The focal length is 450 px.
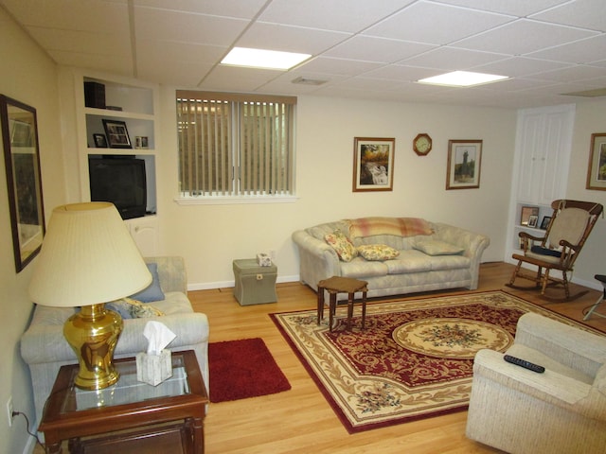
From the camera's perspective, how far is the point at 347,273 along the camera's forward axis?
5051 millimetres

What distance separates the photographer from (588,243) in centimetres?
604

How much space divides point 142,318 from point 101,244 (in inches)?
36.8

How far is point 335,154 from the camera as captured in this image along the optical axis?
600cm

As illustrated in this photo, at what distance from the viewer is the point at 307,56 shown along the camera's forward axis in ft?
11.5

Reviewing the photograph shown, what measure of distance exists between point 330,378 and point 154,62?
2.98m

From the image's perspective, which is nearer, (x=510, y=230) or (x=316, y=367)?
(x=316, y=367)

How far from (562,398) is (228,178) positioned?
4206 millimetres

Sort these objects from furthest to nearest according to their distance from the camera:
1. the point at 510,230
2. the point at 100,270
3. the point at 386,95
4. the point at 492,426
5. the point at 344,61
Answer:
1. the point at 510,230
2. the point at 386,95
3. the point at 344,61
4. the point at 492,426
5. the point at 100,270

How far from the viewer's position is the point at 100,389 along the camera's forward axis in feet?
7.25

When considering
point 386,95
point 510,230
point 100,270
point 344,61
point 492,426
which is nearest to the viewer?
point 100,270

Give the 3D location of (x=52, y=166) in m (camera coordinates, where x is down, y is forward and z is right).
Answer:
(-0.49, 3.66, -2.03)

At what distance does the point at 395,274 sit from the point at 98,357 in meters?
3.74

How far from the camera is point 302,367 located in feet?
12.1

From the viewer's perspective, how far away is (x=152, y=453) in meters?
2.44

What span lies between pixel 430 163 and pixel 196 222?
345 cm

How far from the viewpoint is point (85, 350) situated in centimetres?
218

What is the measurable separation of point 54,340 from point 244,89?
3613 millimetres

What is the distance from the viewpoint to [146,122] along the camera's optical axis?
5.06 meters

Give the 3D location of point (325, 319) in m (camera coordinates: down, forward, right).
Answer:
(0.97, 4.73, 0.23)

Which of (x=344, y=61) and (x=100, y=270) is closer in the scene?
(x=100, y=270)

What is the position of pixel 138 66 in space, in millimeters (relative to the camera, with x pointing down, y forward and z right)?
(-1428, 4012, -1462)
